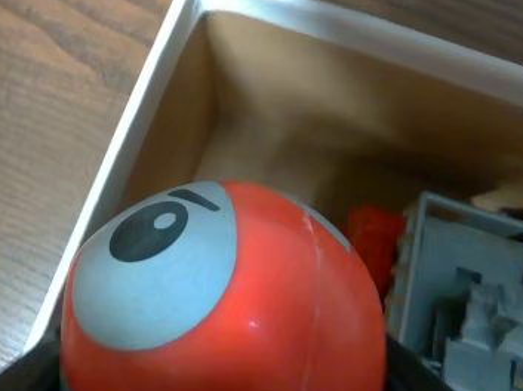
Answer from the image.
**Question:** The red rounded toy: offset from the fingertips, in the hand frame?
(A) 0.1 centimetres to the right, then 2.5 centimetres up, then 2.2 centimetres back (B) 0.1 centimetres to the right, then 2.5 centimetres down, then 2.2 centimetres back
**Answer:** (A)

